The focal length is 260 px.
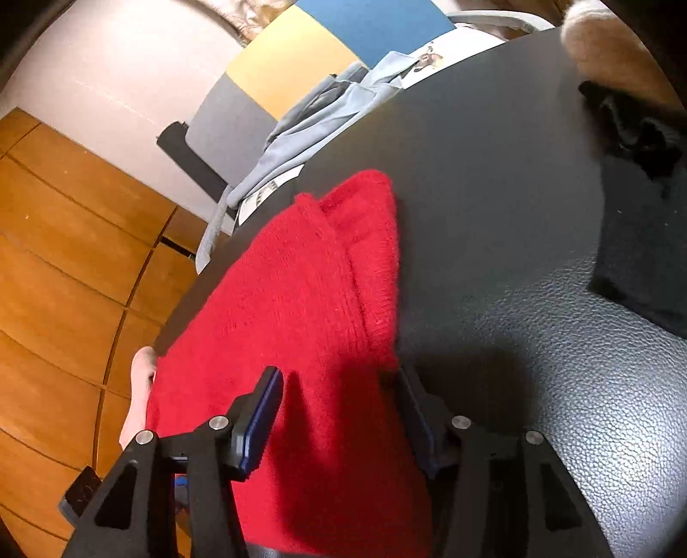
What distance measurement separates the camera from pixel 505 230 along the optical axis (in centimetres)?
12.1

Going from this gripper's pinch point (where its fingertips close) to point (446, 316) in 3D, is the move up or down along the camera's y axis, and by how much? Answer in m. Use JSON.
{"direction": "up", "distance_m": 0.027}

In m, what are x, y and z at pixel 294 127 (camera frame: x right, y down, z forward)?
(-0.135, -0.537, 0.696)

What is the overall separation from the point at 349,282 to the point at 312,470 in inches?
4.11

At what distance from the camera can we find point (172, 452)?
2.38 inches

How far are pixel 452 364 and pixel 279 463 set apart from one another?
0.334 ft

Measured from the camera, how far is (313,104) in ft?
2.139

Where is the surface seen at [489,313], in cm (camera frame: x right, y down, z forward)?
(7.3, 0.7, 11.3)

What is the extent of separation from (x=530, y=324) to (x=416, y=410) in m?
0.067

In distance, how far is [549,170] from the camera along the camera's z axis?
10.9cm

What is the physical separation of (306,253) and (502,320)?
0.435 ft

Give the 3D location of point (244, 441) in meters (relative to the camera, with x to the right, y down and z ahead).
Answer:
(-0.029, 0.045, 0.071)

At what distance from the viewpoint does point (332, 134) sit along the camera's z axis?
607mm

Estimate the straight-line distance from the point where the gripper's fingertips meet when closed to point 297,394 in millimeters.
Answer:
26

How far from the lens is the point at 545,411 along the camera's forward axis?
7.6 centimetres

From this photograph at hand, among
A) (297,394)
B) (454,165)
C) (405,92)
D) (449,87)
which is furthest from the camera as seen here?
(405,92)

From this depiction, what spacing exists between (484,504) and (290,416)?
106mm

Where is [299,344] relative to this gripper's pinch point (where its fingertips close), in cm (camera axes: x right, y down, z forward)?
(-2.3, -1.1, 2.1)

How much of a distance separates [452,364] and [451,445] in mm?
56

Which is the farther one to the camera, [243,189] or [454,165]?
[243,189]

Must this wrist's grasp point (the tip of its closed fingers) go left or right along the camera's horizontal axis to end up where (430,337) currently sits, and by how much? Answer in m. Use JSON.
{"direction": "right", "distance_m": 0.047}

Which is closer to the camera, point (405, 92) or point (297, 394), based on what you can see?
point (297, 394)

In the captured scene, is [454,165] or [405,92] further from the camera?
[405,92]

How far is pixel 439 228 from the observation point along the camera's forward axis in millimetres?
155

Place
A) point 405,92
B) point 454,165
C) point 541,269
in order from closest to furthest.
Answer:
1. point 541,269
2. point 454,165
3. point 405,92

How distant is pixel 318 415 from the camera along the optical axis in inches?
4.70

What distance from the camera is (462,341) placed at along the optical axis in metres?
0.118
